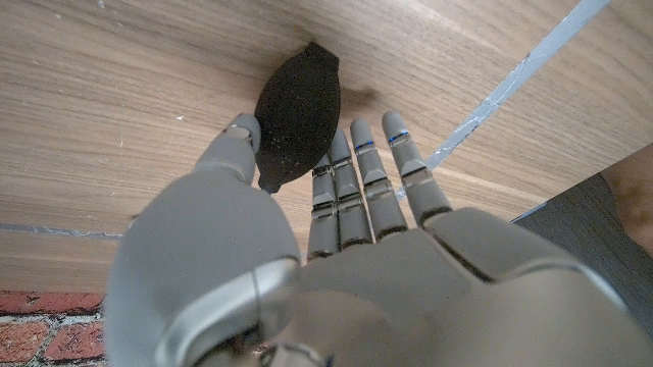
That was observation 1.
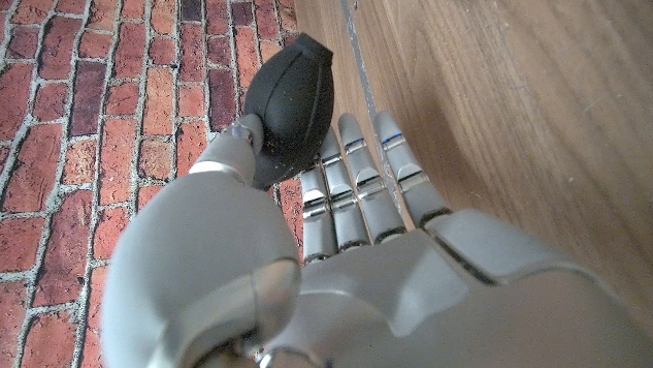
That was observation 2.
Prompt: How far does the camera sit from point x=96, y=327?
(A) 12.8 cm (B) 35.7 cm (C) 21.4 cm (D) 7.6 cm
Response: B

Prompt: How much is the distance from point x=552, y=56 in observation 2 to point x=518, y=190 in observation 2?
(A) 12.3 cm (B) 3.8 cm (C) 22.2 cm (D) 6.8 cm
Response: D

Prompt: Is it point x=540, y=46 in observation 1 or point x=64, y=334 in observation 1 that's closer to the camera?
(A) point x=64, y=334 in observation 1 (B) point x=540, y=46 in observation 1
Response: B

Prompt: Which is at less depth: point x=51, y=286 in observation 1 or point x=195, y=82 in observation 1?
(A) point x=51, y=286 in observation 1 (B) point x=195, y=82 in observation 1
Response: B

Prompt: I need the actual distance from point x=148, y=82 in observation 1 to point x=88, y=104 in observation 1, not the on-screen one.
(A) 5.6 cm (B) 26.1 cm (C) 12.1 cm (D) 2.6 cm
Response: A

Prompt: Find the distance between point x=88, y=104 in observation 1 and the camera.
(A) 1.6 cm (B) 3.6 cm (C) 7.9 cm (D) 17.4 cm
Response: D

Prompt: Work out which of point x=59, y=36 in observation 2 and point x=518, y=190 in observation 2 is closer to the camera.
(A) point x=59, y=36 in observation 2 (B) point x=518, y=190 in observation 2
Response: B

